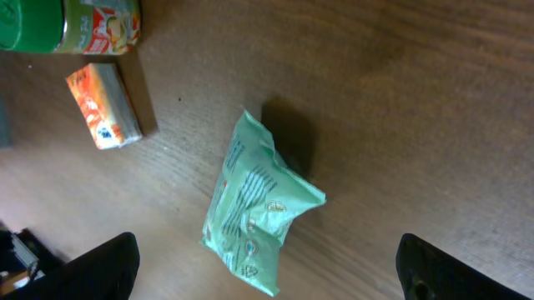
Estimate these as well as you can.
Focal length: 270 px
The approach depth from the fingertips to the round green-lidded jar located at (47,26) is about 12 cm.
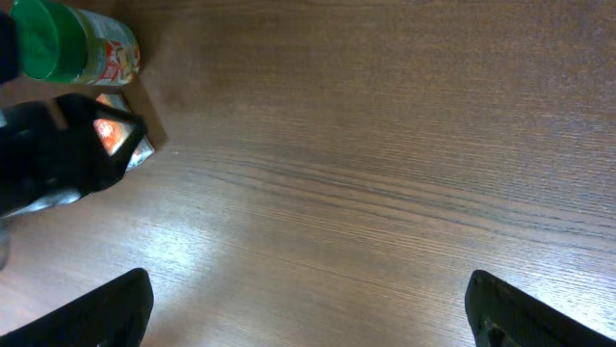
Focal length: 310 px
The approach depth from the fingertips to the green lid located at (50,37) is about 20 cm.
